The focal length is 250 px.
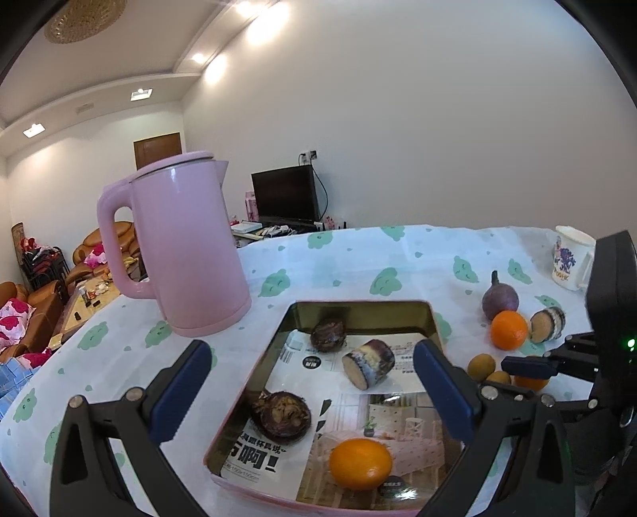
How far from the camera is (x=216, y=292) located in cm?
29.1

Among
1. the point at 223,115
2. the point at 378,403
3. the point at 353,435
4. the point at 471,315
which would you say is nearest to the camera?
the point at 353,435

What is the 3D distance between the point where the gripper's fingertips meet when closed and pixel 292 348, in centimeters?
13.1

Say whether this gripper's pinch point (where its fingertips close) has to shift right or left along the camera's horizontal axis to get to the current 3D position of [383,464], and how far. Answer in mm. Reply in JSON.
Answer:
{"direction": "right", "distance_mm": 42}

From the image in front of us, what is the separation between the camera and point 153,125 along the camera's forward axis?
293.0 centimetres

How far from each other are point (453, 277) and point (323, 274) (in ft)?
0.701

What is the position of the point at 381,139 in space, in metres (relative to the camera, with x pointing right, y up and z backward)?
(0.430, 0.830, -1.316)

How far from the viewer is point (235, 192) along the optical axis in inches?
105.79

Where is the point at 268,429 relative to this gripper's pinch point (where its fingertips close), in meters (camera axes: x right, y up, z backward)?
(-0.031, -0.075, -0.013)

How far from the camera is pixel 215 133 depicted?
2.597m

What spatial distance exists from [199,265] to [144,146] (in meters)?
4.322

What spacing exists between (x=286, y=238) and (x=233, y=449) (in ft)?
1.167

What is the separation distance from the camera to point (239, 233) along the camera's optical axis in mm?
2135

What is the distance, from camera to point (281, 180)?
6.165 feet

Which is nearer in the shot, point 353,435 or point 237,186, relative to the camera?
point 353,435

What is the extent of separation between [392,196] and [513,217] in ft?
2.504

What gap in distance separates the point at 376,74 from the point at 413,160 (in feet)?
2.075

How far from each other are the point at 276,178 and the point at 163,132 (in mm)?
3033

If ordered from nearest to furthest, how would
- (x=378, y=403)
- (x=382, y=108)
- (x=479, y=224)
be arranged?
(x=378, y=403), (x=479, y=224), (x=382, y=108)

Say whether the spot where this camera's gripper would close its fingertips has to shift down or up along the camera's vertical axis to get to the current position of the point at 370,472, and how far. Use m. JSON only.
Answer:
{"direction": "down", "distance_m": 0.080}

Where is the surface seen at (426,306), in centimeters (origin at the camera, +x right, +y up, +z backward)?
(11.4, -3.4, -22.2)

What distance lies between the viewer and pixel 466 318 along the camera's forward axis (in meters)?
0.255

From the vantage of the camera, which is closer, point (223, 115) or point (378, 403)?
point (378, 403)

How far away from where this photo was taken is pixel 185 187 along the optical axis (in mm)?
239

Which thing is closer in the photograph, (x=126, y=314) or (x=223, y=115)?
(x=126, y=314)

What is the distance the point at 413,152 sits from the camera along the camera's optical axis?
1209mm

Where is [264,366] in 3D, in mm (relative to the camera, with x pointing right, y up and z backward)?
(-40, -79, -192)
